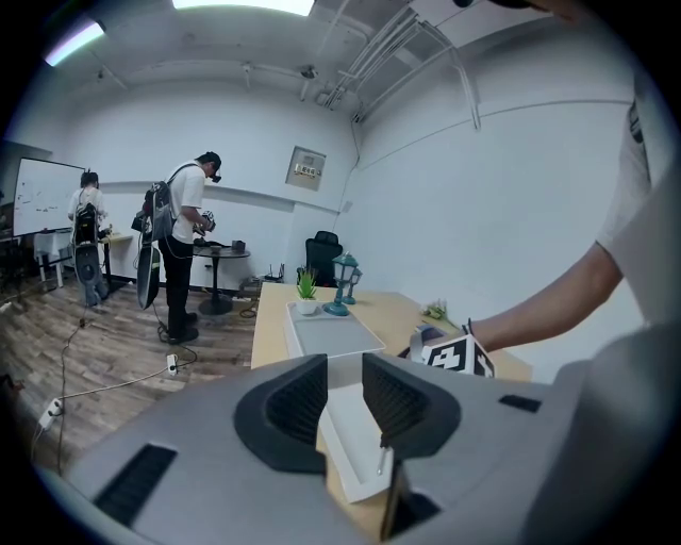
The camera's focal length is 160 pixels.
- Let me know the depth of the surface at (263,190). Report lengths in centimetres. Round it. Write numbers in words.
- One hundred eighty-two centimetres
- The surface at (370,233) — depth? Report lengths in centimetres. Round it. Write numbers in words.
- One hundred seventy-two centimetres
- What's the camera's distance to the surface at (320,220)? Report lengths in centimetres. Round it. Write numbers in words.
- Two hundred twenty-four centimetres
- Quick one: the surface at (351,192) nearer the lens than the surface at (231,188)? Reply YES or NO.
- NO
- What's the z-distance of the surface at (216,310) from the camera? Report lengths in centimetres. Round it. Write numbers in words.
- One hundred fifty-eight centimetres
